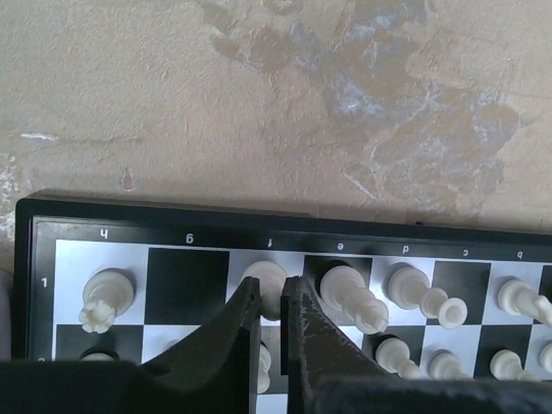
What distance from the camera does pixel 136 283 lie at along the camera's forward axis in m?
0.173

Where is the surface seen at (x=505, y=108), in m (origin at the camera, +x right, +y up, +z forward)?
(0.116, 0.050, 0.215)

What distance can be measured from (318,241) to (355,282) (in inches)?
0.91

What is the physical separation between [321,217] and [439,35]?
4.04 inches

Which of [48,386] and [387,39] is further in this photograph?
[387,39]

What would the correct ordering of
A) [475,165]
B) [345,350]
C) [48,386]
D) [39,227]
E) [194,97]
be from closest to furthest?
[48,386]
[345,350]
[39,227]
[194,97]
[475,165]

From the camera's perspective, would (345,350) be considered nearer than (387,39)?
Yes

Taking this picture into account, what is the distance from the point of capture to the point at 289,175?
0.646 ft

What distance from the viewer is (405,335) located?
20.0cm

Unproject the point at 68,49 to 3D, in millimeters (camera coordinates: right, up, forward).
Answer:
(-79, 60, 173)

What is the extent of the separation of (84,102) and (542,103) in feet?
0.716

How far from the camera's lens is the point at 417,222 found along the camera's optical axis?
8.34 inches

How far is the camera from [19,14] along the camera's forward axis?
0.169 meters

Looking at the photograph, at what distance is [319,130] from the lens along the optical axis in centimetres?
19.7

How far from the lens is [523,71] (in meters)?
0.214

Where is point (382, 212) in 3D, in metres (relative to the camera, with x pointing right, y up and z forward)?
(0.051, -0.003, 0.208)

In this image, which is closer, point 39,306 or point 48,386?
point 48,386

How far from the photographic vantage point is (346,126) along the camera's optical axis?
0.199 metres

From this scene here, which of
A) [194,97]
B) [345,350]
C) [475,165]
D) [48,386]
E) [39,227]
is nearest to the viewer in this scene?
[48,386]

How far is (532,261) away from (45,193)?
22.3cm

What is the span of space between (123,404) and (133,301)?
0.143m

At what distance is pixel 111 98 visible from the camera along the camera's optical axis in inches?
7.03

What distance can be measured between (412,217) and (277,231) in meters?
0.073
